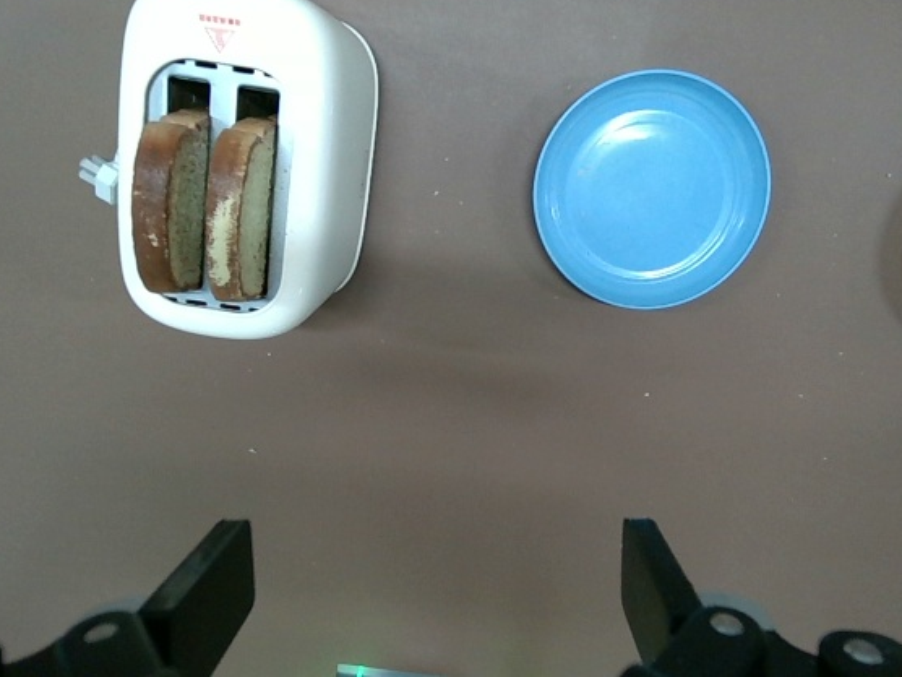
With sorted(objs, key=lambda o: o.x), would the blue plate near (652, 174) appear before or after a detection at the image's centre column?

After.

Of left or right, which half of the picture lacks the blue plate near (652, 174)?

Left.

